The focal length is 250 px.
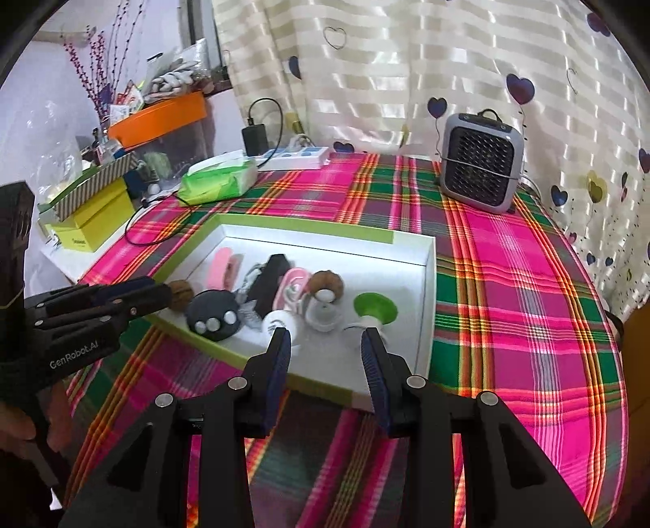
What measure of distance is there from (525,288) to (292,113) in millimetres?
530

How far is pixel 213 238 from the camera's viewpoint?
0.915 ft

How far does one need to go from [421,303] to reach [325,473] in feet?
0.49

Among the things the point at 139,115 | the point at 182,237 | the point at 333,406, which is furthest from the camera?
the point at 139,115

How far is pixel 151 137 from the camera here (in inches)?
15.48

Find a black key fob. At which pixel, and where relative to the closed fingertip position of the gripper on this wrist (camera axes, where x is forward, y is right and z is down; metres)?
[213,315], offset (0.050, -0.086, -0.003)

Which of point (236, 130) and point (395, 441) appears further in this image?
point (236, 130)

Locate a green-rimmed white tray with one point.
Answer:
(427,284)

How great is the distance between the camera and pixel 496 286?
202 millimetres

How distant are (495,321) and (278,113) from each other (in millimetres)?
555

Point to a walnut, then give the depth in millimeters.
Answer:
(181, 295), 204 millimeters

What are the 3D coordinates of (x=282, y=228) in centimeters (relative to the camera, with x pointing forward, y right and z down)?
(25.8, -4.3, -4.6)

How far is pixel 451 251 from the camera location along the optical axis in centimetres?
24.5

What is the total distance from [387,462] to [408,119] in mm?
519

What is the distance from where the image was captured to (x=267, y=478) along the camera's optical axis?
0.366ft

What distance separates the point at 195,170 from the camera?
378mm

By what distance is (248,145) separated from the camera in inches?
18.34

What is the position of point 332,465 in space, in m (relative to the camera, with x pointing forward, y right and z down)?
(0.117, 0.005, 0.116)

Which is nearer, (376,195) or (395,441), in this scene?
(395,441)

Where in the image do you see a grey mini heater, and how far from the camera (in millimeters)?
(482, 171), 268 millimeters

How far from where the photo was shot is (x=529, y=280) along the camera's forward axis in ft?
0.66
